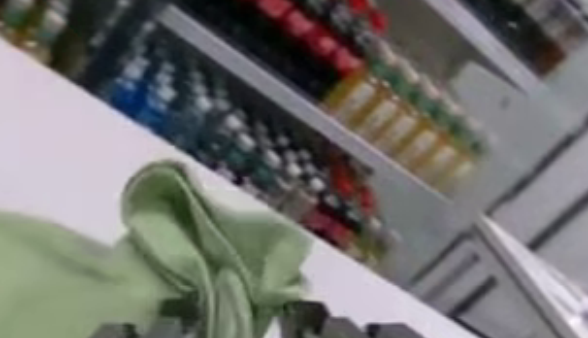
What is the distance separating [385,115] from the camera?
58.81 inches

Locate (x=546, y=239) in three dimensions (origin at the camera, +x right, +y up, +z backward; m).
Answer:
(1.004, -0.284, -2.748)

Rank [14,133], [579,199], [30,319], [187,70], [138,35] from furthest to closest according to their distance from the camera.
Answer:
[579,199], [187,70], [138,35], [14,133], [30,319]

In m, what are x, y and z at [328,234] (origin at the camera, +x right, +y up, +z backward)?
(0.080, -0.159, -1.604)

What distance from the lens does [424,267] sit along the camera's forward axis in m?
1.66

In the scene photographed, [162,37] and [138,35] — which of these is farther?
[162,37]

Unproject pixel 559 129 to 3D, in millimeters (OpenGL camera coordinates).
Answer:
(605, 93, -1569)

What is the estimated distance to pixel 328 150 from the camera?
170.3cm

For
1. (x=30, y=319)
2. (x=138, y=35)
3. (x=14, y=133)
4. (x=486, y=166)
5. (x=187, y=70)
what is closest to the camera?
(x=30, y=319)

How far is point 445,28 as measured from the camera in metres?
1.82

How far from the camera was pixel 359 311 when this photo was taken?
58.4 cm

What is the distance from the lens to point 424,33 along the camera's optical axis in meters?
1.82

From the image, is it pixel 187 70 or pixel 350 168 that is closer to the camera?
pixel 187 70

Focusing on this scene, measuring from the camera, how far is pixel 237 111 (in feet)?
4.97

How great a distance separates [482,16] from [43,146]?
1.27 metres

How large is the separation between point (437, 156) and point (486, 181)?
0.479ft

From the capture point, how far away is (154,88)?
1321 millimetres

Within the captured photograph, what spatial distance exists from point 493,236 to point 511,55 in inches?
16.09

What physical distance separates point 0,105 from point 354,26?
3.459ft

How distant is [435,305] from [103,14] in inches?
86.63

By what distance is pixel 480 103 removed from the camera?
1785 millimetres

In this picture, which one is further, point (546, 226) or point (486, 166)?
point (546, 226)

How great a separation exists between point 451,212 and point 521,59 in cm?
40.0
